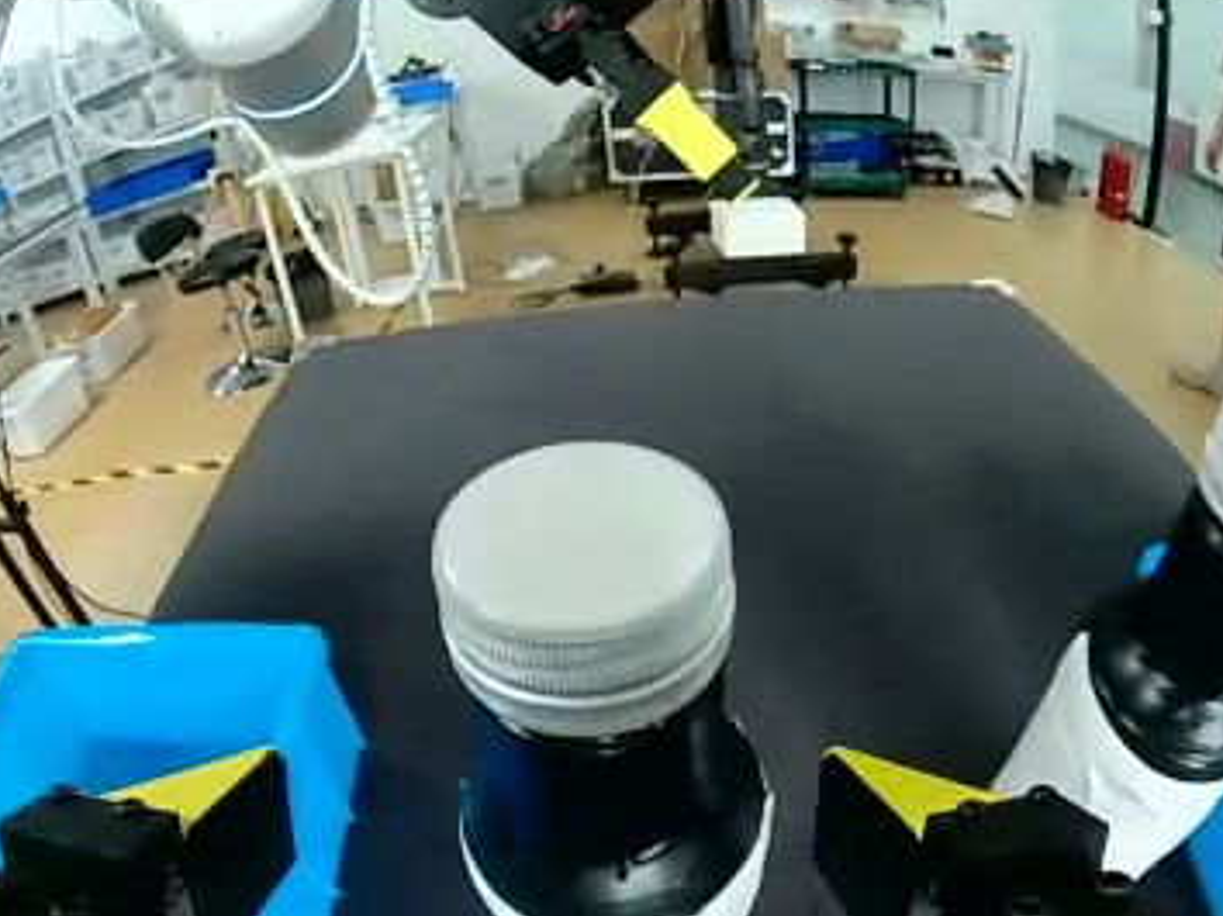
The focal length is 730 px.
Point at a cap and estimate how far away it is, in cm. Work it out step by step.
Location: (582, 554)
Edge pixels: (437, 589), (734, 589)
Size in pixels = 734 - 437 = 297 px
Physical size: about 3.6 cm
Depth = focal length * physical size / size in pixels = 730 * 3.6 / 297 = 8.8 cm
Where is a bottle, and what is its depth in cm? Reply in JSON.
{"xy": [1152, 720], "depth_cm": 12.2}
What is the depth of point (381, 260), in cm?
306.6
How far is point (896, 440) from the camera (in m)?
0.439
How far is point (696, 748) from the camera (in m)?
0.101
